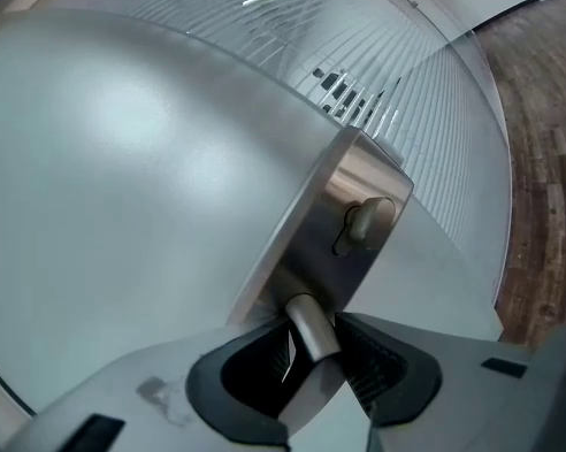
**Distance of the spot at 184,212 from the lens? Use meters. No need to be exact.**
0.17 meters

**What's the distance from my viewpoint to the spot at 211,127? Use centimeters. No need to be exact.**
17 centimeters

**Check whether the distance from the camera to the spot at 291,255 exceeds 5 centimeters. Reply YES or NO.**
YES

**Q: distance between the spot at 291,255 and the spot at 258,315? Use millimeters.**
43 millimeters

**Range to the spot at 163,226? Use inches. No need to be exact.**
7 inches

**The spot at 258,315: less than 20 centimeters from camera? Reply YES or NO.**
YES

